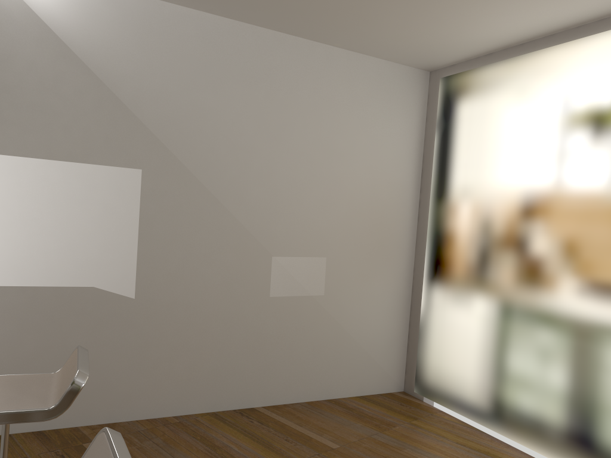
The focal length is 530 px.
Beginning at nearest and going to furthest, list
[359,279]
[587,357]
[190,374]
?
[587,357] → [190,374] → [359,279]

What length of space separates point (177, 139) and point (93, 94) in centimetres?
57

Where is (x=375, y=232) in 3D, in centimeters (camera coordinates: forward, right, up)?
(433, 57, -3)

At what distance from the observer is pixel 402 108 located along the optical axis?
440 cm

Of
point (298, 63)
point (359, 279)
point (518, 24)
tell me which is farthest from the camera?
point (359, 279)

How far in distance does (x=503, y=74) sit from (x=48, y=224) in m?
3.21

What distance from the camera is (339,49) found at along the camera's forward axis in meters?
4.08

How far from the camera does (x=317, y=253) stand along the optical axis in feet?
13.4

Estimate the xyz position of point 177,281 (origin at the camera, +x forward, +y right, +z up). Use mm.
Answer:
(3575, -865, -353)

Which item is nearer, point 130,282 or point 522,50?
point 130,282

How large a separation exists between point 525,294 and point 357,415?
4.87 feet

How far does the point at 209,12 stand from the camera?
3.57 metres

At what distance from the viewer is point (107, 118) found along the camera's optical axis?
130 inches

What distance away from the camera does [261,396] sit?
3.92 metres

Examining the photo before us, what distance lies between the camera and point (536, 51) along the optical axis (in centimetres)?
356

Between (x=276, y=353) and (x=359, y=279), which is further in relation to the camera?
(x=359, y=279)

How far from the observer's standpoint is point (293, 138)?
393 cm

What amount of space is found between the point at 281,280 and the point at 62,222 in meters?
1.55

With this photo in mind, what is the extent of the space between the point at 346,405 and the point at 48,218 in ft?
8.27

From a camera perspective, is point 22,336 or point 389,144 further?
point 389,144

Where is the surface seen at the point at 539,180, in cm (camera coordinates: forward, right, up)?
(348, 153, 32)

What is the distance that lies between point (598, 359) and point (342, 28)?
2651mm

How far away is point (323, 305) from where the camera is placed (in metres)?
4.13
